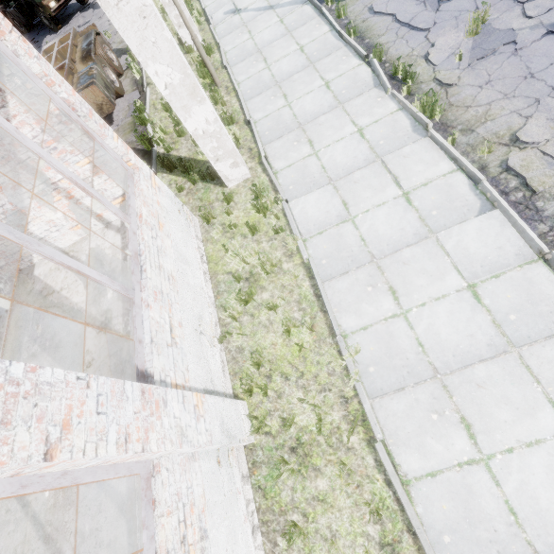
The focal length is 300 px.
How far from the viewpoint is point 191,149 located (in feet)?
27.2

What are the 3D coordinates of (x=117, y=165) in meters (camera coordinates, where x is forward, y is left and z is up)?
(5.16, 2.68, 1.86)

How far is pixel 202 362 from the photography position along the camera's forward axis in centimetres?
447

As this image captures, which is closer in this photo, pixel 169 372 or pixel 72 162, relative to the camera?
pixel 169 372

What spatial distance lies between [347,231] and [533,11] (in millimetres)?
5958

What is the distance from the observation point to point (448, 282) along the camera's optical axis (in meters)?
4.55

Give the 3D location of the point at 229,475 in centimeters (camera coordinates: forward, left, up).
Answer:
(388, 62, -259)

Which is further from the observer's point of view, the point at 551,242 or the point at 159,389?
the point at 551,242

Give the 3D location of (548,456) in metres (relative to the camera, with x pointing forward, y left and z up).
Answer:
(3.37, -3.08, -2.04)

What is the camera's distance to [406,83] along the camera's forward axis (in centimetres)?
654

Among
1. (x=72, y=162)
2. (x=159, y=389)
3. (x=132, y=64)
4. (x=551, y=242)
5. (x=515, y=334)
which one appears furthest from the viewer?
(x=132, y=64)

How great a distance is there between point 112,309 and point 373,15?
9513 mm

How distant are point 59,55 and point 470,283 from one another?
46.8ft

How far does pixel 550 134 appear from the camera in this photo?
5.00 m

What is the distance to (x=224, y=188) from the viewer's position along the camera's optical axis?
7.17 m

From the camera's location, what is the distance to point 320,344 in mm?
4806

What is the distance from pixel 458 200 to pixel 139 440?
18.2 ft

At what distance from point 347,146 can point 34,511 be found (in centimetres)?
789

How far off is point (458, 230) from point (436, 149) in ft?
5.87

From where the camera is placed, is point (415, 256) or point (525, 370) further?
point (415, 256)

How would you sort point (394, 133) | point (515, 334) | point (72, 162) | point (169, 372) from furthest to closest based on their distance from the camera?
point (394, 133) > point (72, 162) > point (515, 334) > point (169, 372)

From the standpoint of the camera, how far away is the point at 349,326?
15.6 feet

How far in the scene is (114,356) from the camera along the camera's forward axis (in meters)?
4.58
